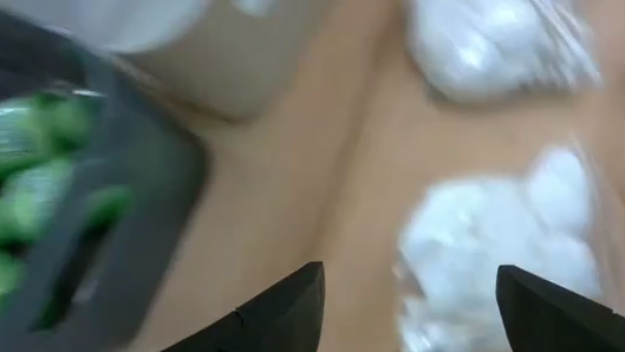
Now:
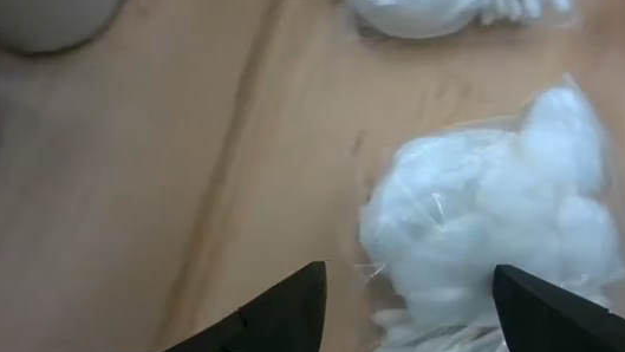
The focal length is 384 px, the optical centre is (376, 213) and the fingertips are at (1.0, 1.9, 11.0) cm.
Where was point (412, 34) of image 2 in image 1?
[471, 101]
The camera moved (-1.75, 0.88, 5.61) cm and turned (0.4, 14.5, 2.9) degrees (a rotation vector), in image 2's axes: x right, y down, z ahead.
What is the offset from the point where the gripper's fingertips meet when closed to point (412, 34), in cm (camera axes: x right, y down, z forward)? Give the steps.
Match in image 1: (471, 101)
Lens distortion: small
With the camera's turn undone = (471, 101) rotated by (-0.4, -14.5, -2.9) degrees = (366, 105)
Shift in y = 105 - 34 = 71 px
Pixels from centre = 105 - 213 = -108 px
Depth = (focal length × move down - pixels from centre × move ahead) / shift = (384 × 0.88 - (-108) × 5.61) / 71 = (337.92 - (-605.88)) / 71 = 943.8 / 71 = 13.3 cm
Right of the camera = (x - centre x) × depth / focal length = (412 - 376) × 13.3 / 384 = 1.2 cm
Down from the camera = (y - centre y) × depth / focal length = (34 - 213) × 13.3 / 384 = -6.2 cm
From the fingertips = (right, down, depth) - fingertips = (1.2, -6.2, 13.3) - (1.0, 1.9, 11.0) = (0.2, -8.1, 2.3) cm
Between the fingers? no
